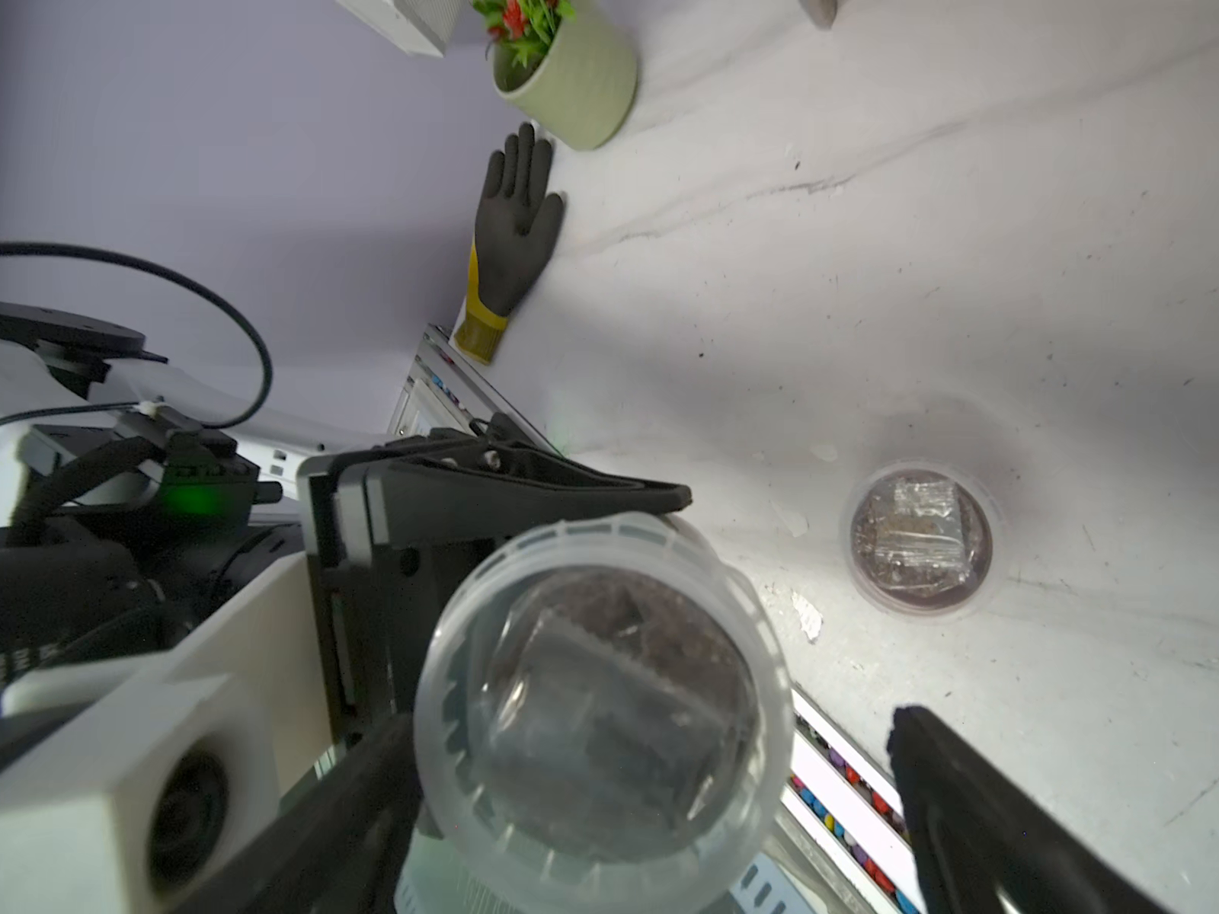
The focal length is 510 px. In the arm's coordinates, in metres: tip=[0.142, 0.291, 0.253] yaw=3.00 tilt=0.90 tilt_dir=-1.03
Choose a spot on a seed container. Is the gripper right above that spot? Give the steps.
Seed container: pixel (603, 713)
Going straight down, the gripper lands at: (656, 738)
Gap right in the picture ≈ -0.008 m
Gap up in the picture ≈ 0.003 m
Picture right, in the arm's axes = (cos(yaw), sin(yaw)) = (cos(3.00), sin(3.00)) = (-0.990, 0.141)
Picture up, in the arm's axes = (-sin(yaw), cos(yaw)) = (-0.141, -0.990)
Move = gap right × picture right + gap up × picture up = -0.008 × (-0.990, 0.141) + 0.003 × (-0.141, -0.990) = (0.007, -0.004) m
Goal = tip + move = (0.142, 0.291) + (0.007, -0.004) = (0.149, 0.287) m
Length of the move = √(0.007² + (-0.004)²) = 0.008 m
Lined up (within 0.02 m)? 0.008 < 0.02, so yes
